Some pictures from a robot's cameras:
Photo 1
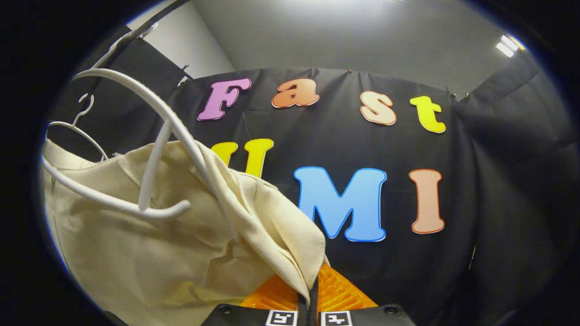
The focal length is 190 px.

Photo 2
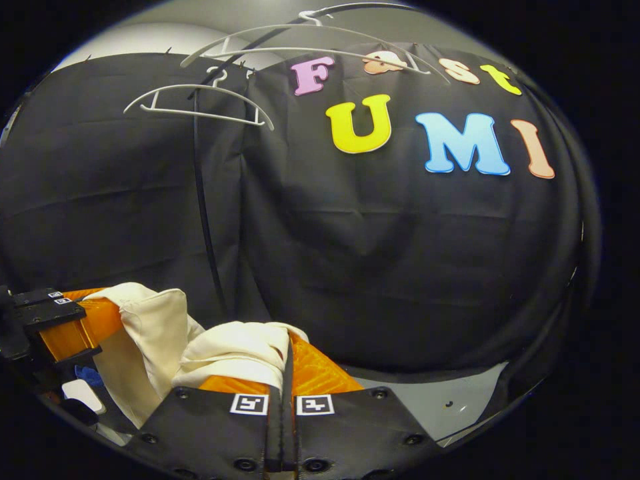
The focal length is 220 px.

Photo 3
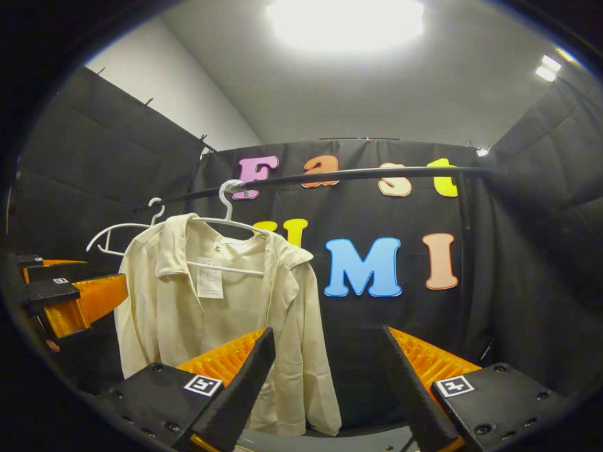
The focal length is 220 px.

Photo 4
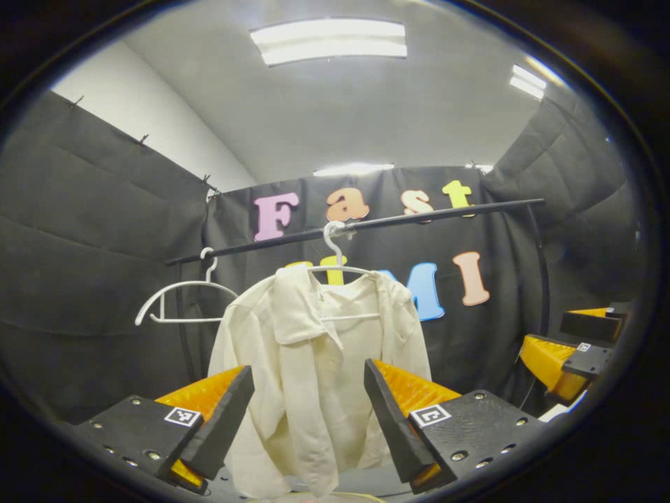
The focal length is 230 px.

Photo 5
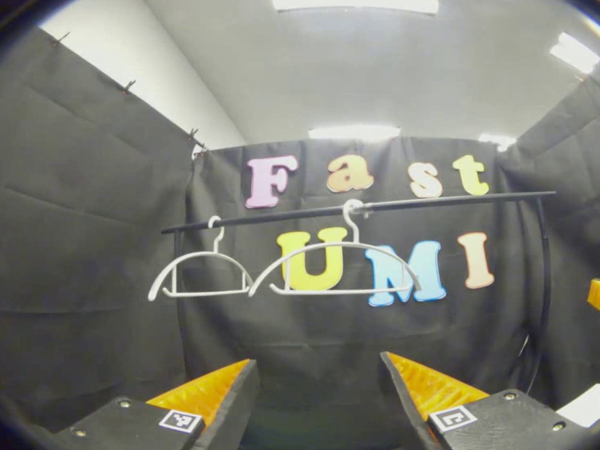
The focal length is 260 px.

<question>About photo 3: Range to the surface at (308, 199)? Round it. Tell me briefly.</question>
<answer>It's 110 centimetres away.</answer>
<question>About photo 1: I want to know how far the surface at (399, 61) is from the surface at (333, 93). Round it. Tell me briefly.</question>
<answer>My estimate is 212 centimetres.</answer>
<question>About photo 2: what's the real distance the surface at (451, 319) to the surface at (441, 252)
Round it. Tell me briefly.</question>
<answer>Around 31 centimetres.</answer>
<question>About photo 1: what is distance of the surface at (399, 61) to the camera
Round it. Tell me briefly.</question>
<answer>Somewhere near 185 centimetres.</answer>
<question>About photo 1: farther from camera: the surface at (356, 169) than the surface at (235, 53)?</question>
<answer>no</answer>
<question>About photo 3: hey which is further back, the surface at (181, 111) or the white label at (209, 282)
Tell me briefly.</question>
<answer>Probably the surface at (181, 111).</answer>
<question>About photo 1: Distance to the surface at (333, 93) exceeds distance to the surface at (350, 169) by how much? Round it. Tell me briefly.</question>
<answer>Approximately 17 centimetres.</answer>
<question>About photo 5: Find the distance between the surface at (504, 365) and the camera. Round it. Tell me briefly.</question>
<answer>About 66 centimetres from the camera.</answer>
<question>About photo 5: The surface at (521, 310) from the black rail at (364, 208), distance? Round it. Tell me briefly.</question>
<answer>Around 99 centimetres, point to point.</answer>
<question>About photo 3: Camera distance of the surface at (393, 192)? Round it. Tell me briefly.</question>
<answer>About 101 centimetres from the camera.</answer>
